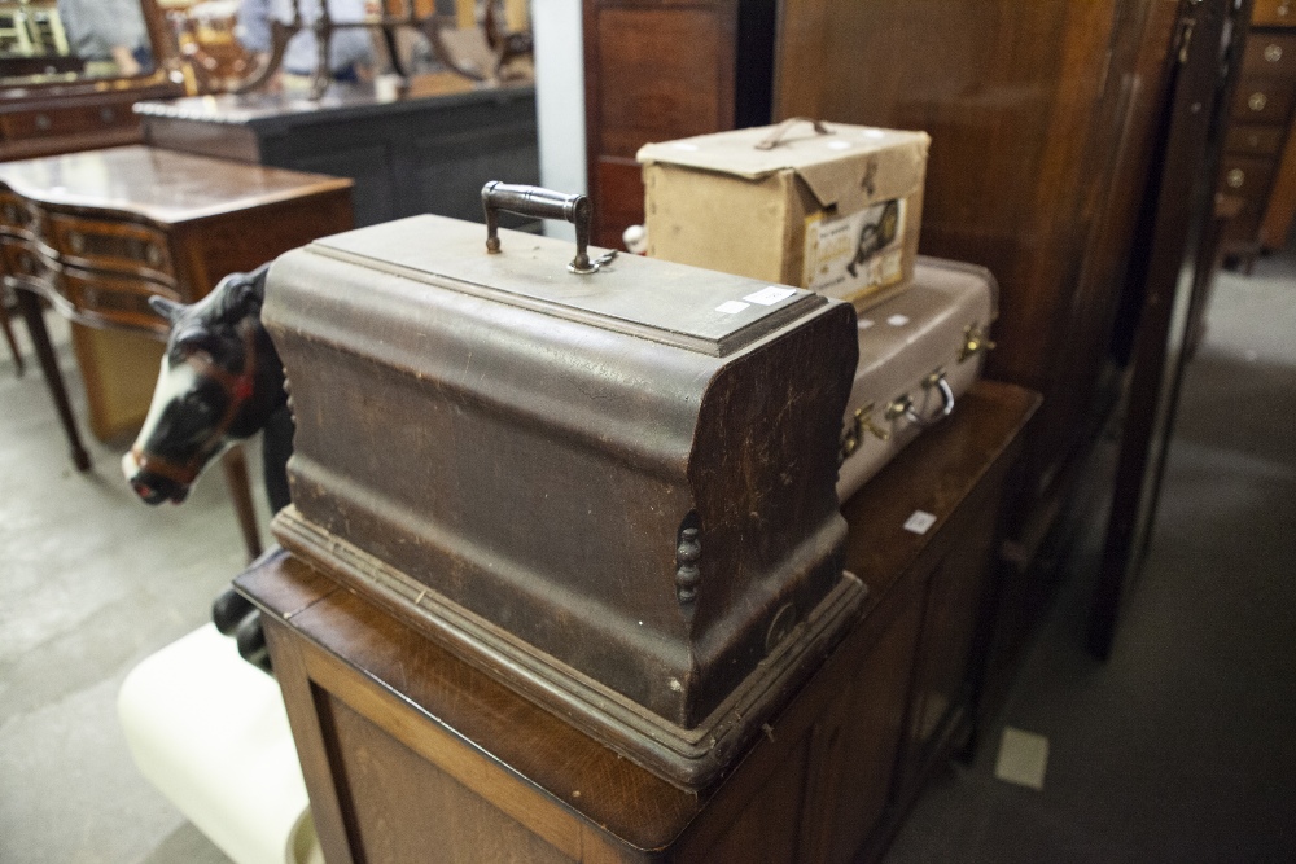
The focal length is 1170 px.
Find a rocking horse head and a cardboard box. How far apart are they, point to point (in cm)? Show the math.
Rocking horse head: pixel (205, 386), depth: about 130.8 cm
Cardboard box: pixel (791, 206), depth: about 124.1 cm
Gap in the image plane: about 67.5 cm
Depth gap = 130.8 - 124.1 = 6.7 cm
Straight-line distance = sqrt(gap in the image plane^2 + depth gap^2) = sqrt(67.5^2 + 6.7^2) = 67.8 cm
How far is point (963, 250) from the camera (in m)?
1.649
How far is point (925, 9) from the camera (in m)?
1.555
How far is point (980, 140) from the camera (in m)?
1.569
